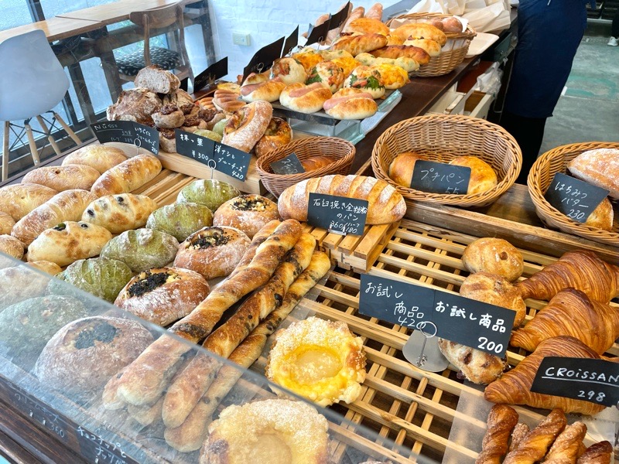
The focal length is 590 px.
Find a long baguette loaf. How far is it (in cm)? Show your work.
Location: (244, 359)
Opposite edges: (175, 448), (325, 254)
Size in pixels = sqrt((325 - 175)^2 + (448 - 254)^2) = 245 px
Real size: about 29.0 cm
Distance = focal length * real size / size in pixels = 590 * 29.0 / 245 = 69.8 cm
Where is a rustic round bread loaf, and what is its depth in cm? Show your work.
Location: (90, 353)
Opposite edges: (37, 377), (145, 329)
Size in pixels = sqrt((145 - 37)^2 + (377 - 329)^2) = 118 px
Real size: about 12.8 cm
Distance = focal length * real size / size in pixels = 590 * 12.8 / 118 = 64.0 cm
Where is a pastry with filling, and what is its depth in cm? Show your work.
Location: (318, 361)
Opposite edges: (271, 348), (364, 374)
Size in pixels = sqrt((364 - 271)^2 + (374 - 348)^2) = 97 px
Real size: about 11.5 cm
Distance = focal length * real size / size in pixels = 590 * 11.5 / 97 = 69.9 cm
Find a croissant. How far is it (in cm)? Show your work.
Location: (527, 373)
Opposite edges: (483, 397), (598, 358)
Size in pixels = sqrt((598 - 483)^2 + (397 - 358)^2) = 121 px
Real size: about 13.6 cm
Distance = focal length * real size / size in pixels = 590 * 13.6 / 121 = 66.3 cm
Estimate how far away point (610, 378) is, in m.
0.62
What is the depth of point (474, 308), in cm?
67.0
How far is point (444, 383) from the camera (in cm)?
69.9
